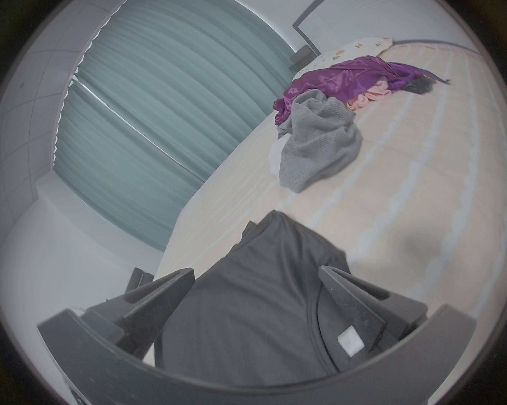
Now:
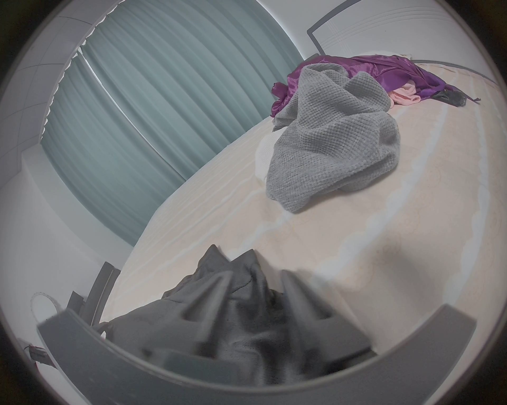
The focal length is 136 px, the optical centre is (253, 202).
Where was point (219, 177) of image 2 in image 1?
[239, 175]
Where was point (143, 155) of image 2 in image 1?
[159, 164]
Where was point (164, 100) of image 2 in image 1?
[171, 111]
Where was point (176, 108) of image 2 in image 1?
[183, 117]
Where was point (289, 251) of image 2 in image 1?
[296, 212]
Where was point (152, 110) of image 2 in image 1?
[161, 122]
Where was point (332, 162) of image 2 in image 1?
[313, 163]
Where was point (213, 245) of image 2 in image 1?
[250, 221]
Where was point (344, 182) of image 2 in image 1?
[320, 172]
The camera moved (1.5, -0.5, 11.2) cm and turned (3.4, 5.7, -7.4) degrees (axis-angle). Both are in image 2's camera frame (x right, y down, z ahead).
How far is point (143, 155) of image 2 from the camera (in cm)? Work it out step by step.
In image 1: (159, 164)
Lens distortion: too large to triangulate
Estimated depth ≈ 113.2 cm
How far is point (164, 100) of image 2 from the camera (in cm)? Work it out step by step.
In image 1: (171, 111)
Lens distortion: too large to triangulate
Estimated depth ≈ 91.0 cm
